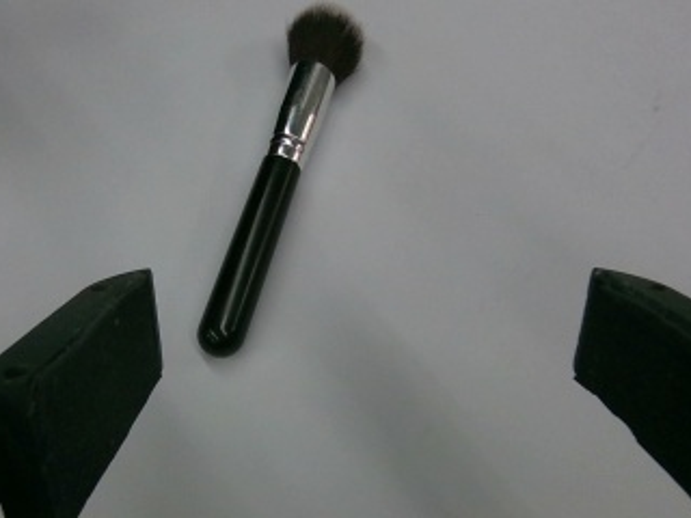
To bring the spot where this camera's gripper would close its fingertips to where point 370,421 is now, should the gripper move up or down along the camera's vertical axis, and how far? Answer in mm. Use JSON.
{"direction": "down", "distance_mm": 49}

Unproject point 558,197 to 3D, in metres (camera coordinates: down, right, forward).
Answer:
(-0.027, 0.092, 0.206)

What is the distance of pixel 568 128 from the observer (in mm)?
224

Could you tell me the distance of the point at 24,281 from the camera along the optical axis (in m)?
0.168

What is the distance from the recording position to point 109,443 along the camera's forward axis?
74 millimetres

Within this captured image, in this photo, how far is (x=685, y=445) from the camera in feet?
0.242

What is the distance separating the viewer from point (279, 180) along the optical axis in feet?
0.593

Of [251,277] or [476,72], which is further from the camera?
[476,72]

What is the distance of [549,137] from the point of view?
221mm

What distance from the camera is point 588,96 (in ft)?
0.768

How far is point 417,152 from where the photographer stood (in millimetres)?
210

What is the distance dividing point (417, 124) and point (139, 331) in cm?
16.8

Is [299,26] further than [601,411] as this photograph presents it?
Yes

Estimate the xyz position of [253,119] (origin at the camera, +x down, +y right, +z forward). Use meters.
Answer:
(-0.063, -0.041, 0.209)

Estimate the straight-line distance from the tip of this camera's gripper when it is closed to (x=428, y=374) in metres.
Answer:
0.070

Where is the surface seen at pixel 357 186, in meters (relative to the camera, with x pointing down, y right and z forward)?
(-0.031, 0.005, 0.199)

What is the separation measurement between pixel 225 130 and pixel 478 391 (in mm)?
149

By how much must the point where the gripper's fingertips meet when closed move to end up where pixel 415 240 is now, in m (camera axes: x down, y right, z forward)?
(-0.014, 0.024, 0.078)

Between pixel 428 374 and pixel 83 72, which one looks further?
pixel 83 72

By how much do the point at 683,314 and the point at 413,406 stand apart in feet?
0.334

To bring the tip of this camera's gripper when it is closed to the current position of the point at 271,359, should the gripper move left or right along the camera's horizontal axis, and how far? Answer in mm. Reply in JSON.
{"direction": "left", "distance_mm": 31}

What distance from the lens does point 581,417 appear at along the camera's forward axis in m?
0.167

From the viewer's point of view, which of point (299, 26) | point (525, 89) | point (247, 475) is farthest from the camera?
point (525, 89)

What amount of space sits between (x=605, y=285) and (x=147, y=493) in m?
0.141

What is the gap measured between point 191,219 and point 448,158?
0.113m

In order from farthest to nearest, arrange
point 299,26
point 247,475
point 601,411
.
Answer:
point 299,26
point 601,411
point 247,475

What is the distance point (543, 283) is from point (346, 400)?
91 mm
